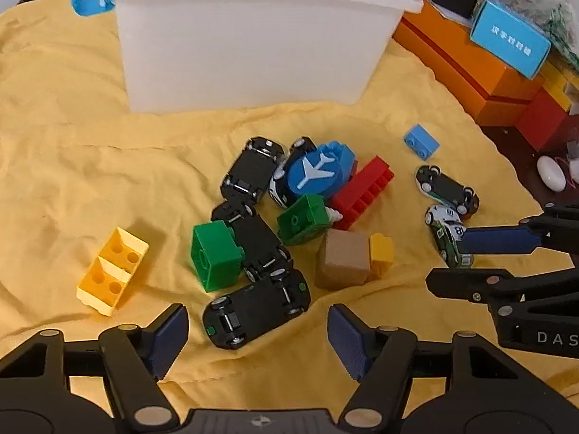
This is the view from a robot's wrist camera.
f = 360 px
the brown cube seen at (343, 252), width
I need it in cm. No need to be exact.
3 cm.
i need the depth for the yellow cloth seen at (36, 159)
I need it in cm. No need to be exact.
25 cm.
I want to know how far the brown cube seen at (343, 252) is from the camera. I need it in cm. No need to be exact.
22 cm.
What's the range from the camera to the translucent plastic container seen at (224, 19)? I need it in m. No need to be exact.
0.23 m.
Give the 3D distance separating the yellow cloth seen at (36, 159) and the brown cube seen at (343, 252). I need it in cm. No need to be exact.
25 cm.
